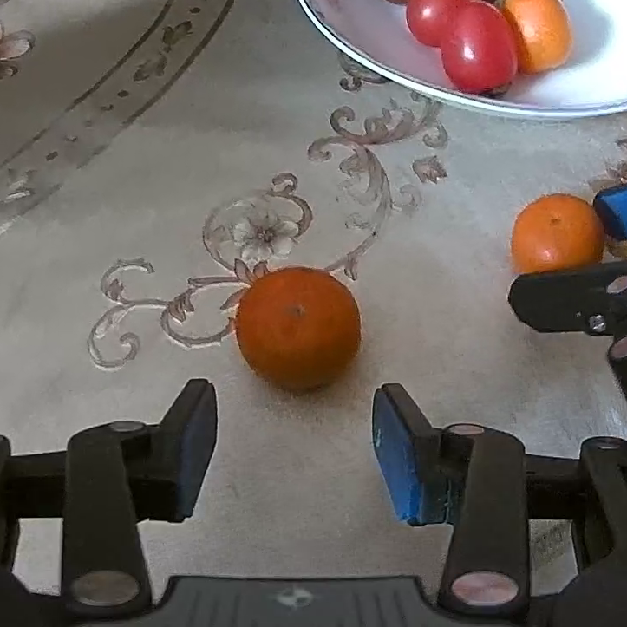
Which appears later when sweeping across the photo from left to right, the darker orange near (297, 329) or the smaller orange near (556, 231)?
the smaller orange
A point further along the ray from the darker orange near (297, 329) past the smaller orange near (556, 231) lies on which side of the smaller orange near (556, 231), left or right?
right
